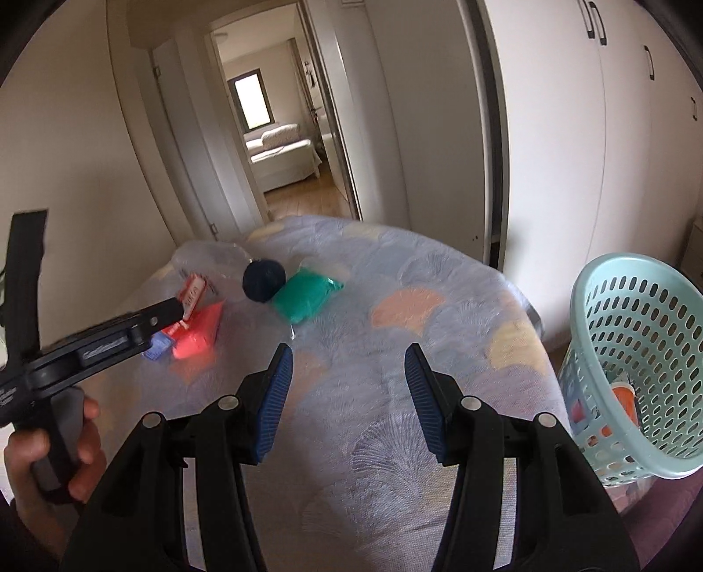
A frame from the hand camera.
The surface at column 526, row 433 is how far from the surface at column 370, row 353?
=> about 12.1 cm
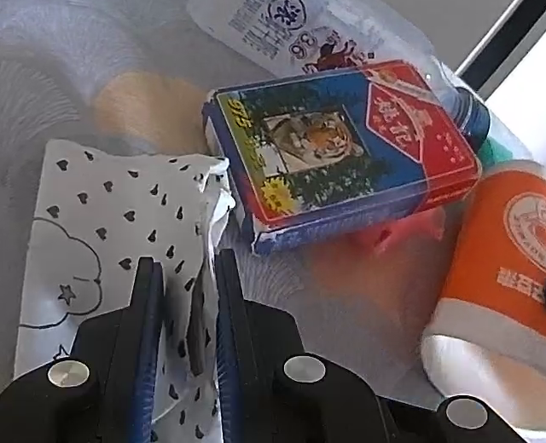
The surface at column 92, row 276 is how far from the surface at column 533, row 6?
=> about 59.7 cm
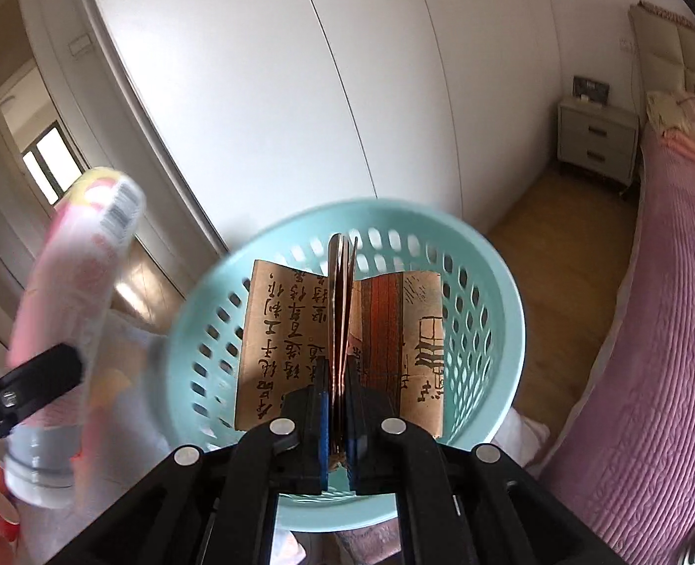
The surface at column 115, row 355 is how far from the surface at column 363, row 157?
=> about 58.9 cm
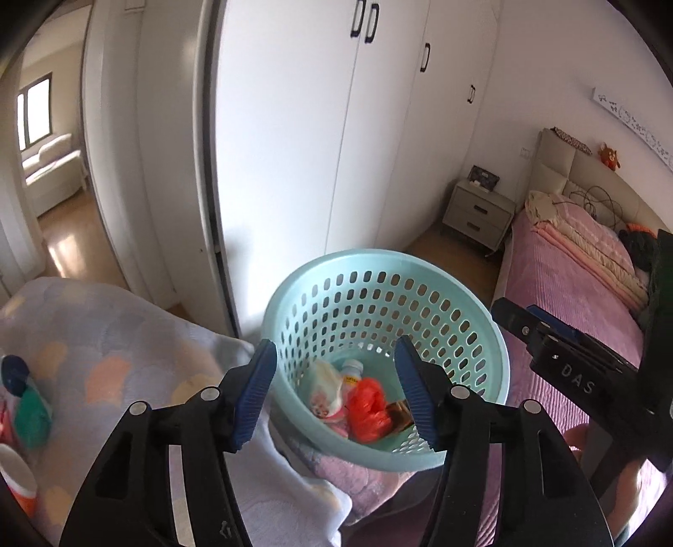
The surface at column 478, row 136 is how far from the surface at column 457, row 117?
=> about 64.7 cm
